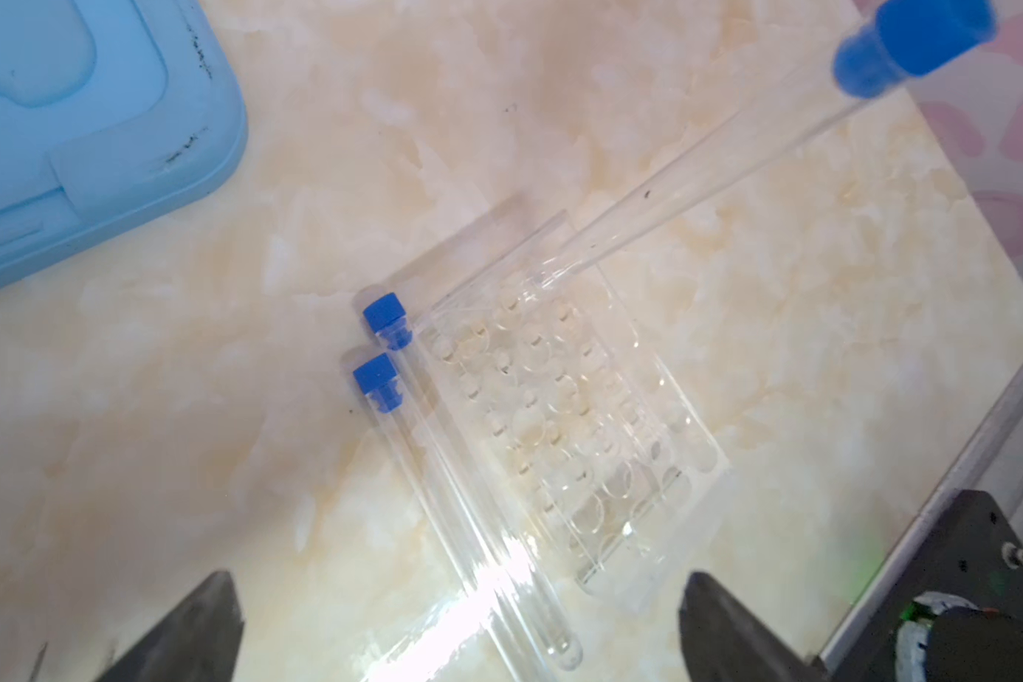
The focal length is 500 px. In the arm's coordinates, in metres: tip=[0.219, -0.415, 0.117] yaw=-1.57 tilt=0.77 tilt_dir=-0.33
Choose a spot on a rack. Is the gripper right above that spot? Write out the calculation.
Rack: pixel (569, 428)
Going straight down, the gripper lands at: (367, 526)
Error right in the image ≈ 0.090 m
Error up in the image ≈ 0.036 m
Image right, in the arm's axes = (cos(yaw), sin(yaw)) = (cos(-1.57), sin(-1.57)) = (0.001, -1.000)
Image up, in the arm's axes = (-sin(yaw), cos(yaw)) = (1.000, 0.001)
Move = error right × image right + error up × image up = 0.090 × (0.001, -1.000) + 0.036 × (1.000, 0.001) = (0.036, -0.090) m
Goal = tip + move = (0.219, -0.415) + (0.036, -0.090) = (0.255, -0.505) m
Length of the move = √(0.036² + (-0.090)²) = 0.097 m
Lined up (within 0.02 m)? 0.097 ≥ 0.02, so no
